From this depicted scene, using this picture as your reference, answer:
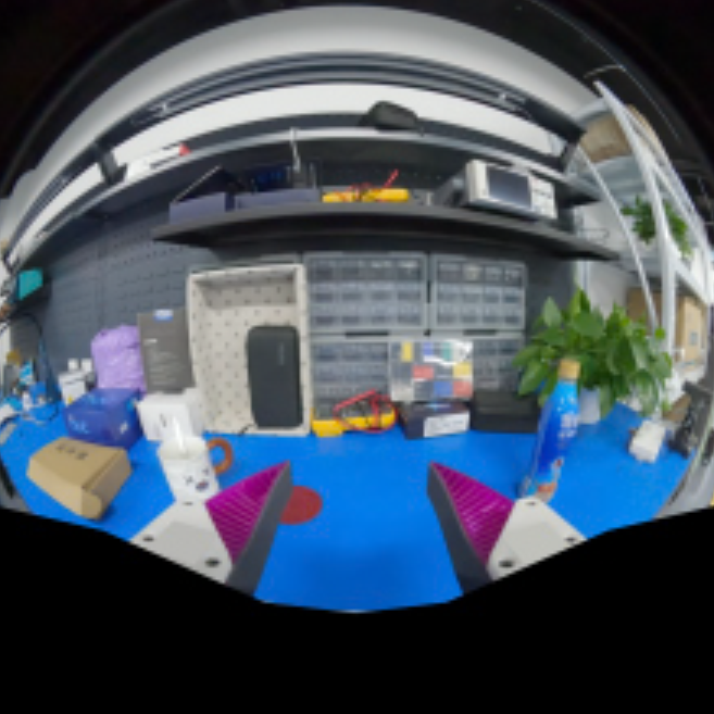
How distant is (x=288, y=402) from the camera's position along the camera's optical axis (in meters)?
0.574

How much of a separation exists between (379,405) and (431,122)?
85.8 cm

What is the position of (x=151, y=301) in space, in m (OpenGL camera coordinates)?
(-0.678, 0.181, -0.744)

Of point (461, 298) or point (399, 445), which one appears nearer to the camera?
point (399, 445)

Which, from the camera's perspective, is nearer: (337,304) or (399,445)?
(399,445)

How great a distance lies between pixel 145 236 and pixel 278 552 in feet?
3.233

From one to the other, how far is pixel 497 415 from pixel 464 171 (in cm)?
50.4

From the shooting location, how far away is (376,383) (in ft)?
2.226

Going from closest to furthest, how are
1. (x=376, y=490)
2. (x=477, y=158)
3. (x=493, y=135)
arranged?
(x=376, y=490) → (x=477, y=158) → (x=493, y=135)

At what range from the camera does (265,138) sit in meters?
0.479

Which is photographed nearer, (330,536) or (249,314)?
(330,536)

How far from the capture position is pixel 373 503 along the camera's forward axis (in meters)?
0.381

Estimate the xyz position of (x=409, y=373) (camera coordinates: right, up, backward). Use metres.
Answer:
(0.113, -0.035, -0.613)

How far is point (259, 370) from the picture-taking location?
554mm

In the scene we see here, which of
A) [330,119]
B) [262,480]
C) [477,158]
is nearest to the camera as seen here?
[262,480]

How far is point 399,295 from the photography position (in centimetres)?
63.0

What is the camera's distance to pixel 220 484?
0.403 metres

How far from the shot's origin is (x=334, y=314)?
0.634 meters

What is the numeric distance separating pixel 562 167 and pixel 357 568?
4.221 feet

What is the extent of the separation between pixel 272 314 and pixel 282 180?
1.122ft

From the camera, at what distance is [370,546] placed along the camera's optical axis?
0.301 metres

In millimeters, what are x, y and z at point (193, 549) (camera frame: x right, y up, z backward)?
(-51, -60, -61)

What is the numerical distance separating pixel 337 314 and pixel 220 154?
0.506m
